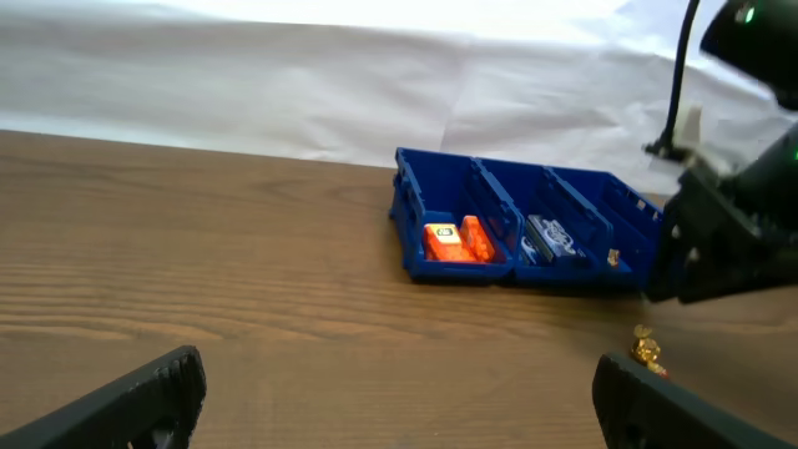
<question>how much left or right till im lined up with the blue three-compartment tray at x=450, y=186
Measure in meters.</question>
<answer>0.049 m right</answer>
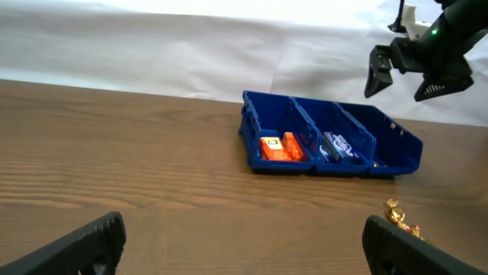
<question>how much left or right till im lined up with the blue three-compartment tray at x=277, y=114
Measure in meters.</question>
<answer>0.052 m right</answer>
